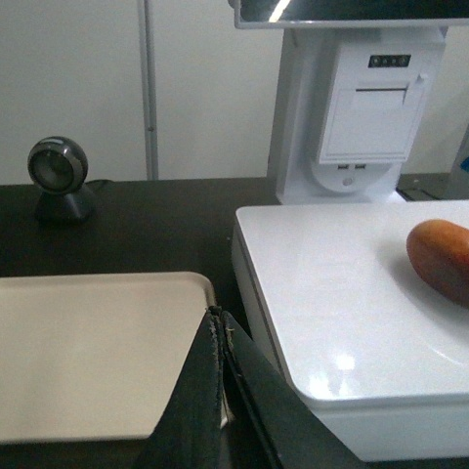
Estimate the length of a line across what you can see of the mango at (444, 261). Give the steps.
Actual span ≈ 7.1 cm
Edge pixels: (444, 220), (444, 297)
Span in pixels = 297 - 220 = 77 px
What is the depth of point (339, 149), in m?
0.50
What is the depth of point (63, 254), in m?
0.57
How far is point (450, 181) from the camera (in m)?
0.61
